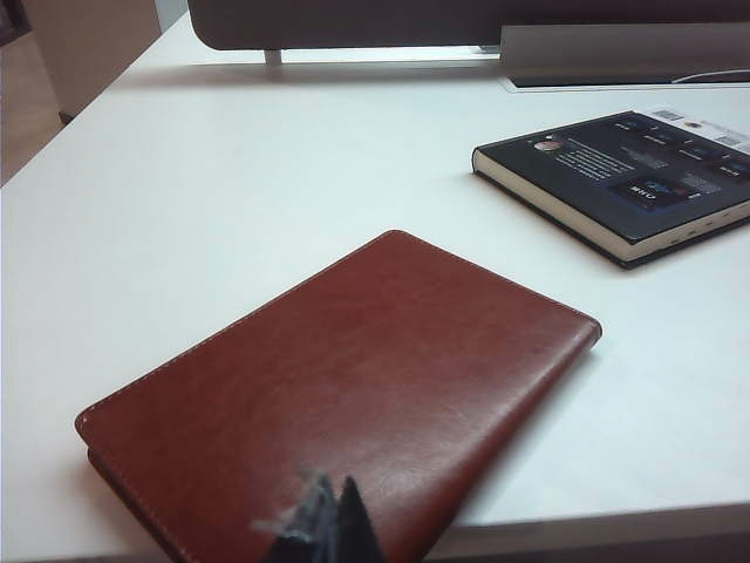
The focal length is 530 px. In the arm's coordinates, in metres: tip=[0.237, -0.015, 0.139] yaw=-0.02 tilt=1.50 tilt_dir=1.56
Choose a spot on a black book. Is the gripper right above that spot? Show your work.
Black book: pixel (634, 184)
Where the gripper would land: below the picture
Offset right in the picture ~ 0.193 m
Offset up in the picture ~ 0.329 m
Picture right, in the arm's axes = (cos(yaw), sin(yaw)) = (cos(-0.02), sin(-0.02)) = (1.000, -0.020)
Picture up, in the arm's axes = (-sin(yaw), cos(yaw)) = (0.020, 1.000)
Move = offset right * picture right + offset up * picture up = 0.193 * (1.000, -0.020) + 0.329 * (0.020, 1.000) = (0.200, 0.325) m
Goal = tip + move = (0.237, -0.015) + (0.200, 0.325) = (0.437, 0.310) m
Distance to move = sqrt(0.200**2 + 0.325**2) = 0.382 m
Lined up (within 0.02 m)? 0.382 >= 0.02, so no
